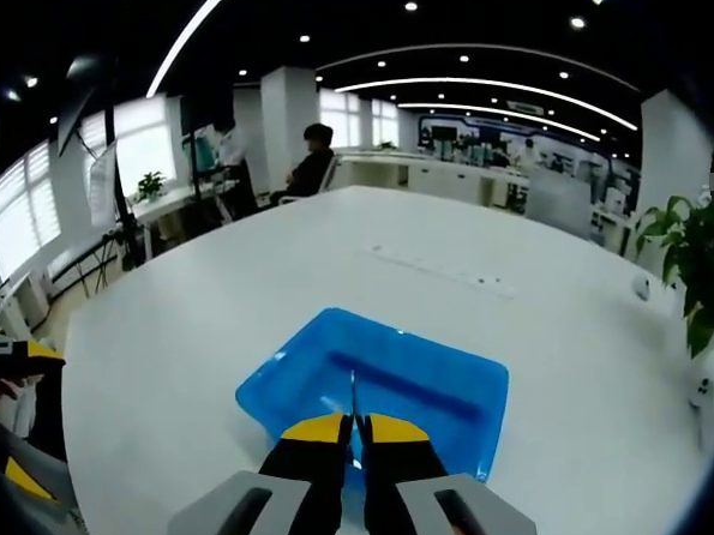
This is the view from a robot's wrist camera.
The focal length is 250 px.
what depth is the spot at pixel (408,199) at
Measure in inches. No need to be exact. ~33 in
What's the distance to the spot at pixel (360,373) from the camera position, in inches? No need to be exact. ~9 in
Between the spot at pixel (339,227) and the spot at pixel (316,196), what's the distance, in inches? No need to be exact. ~15 in
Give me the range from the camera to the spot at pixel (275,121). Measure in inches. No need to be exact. ~127 in
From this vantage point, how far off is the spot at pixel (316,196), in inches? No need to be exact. ~36 in
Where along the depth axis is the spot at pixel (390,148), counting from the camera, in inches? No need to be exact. ~198 in
